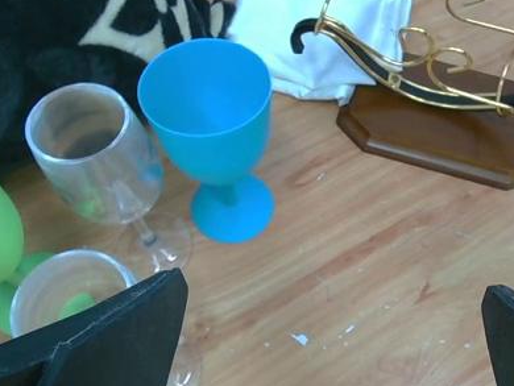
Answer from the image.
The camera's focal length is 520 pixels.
Horizontally, the blue cup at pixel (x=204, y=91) is offset from the gripper to the left.
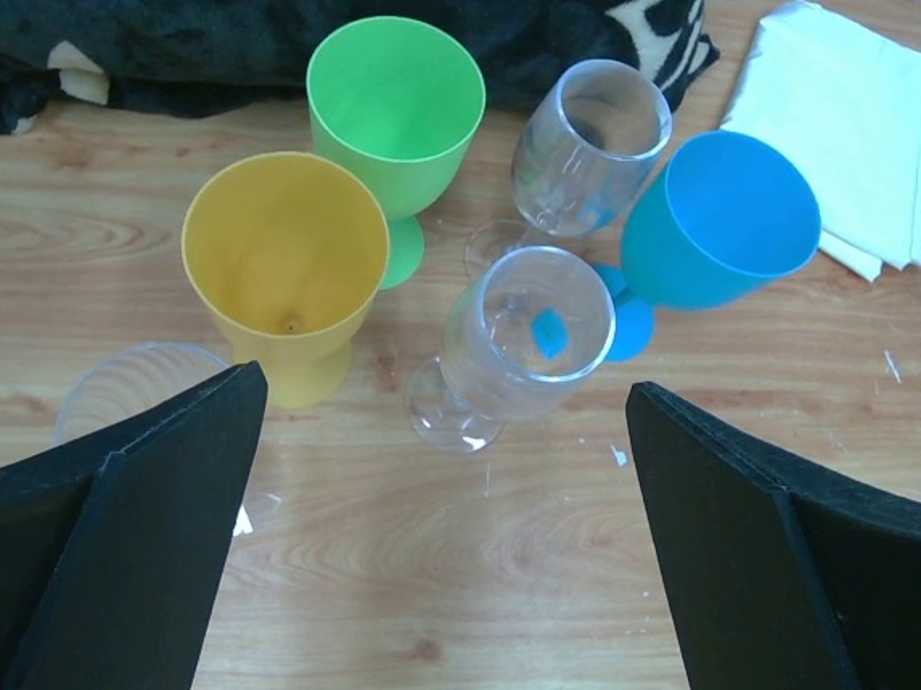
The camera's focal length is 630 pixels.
Horizontally, the yellow cup at pixel (x=285, y=243) is offset from the gripper to the left.
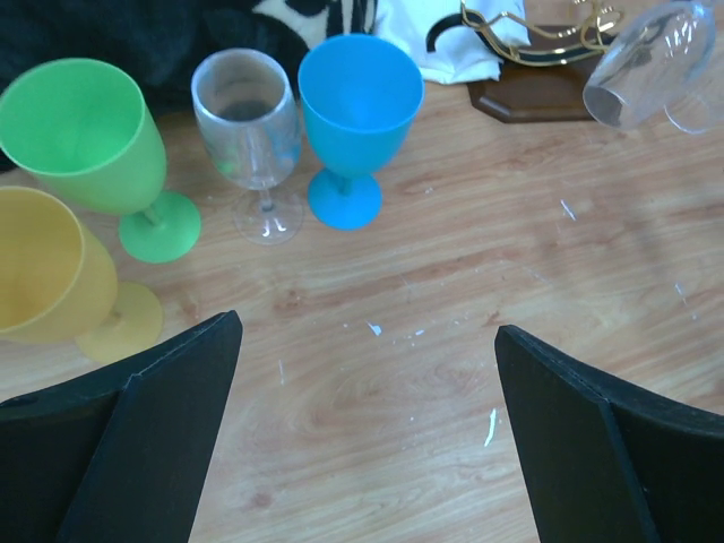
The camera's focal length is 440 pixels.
Horizontally, the yellow goblet at pixel (x=43, y=232) is offset from the gripper to the left.
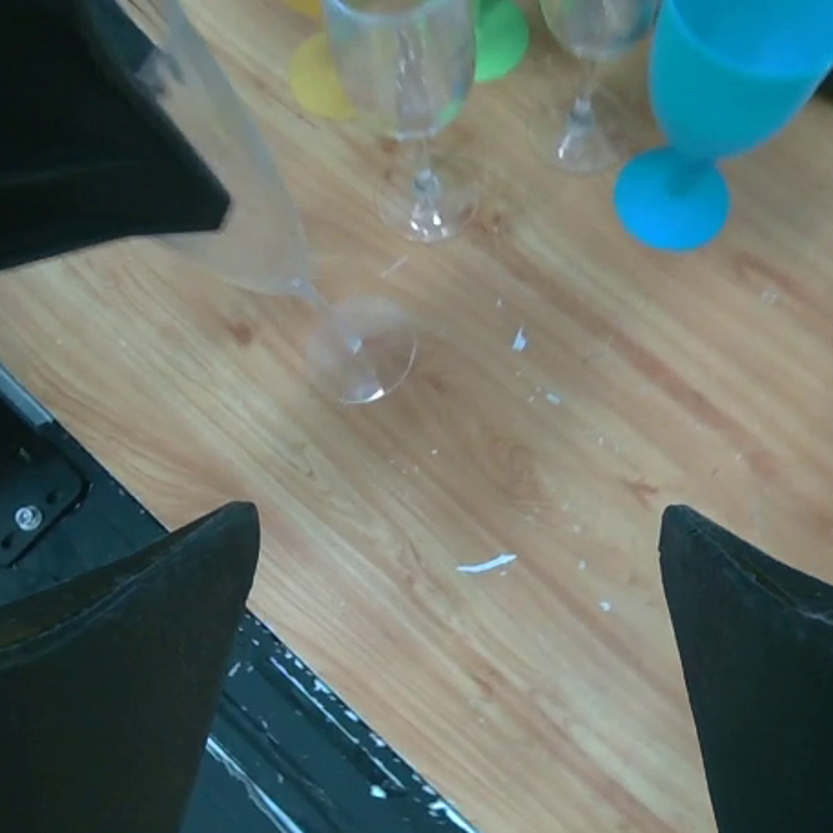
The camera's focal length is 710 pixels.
Horizontally, the blue goblet is offset from the gripper to the right.
